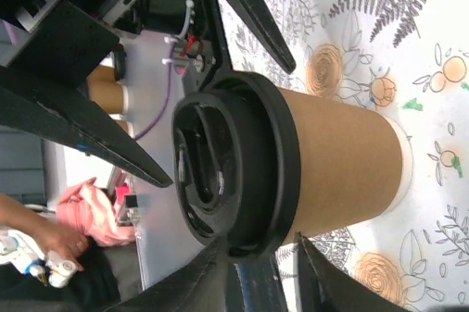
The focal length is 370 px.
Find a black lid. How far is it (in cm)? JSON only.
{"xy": [237, 156], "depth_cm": 13.8}
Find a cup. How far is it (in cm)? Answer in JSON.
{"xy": [276, 163], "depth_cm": 14.2}
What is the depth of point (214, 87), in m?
0.169
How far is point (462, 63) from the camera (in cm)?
17.2
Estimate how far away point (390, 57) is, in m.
0.206
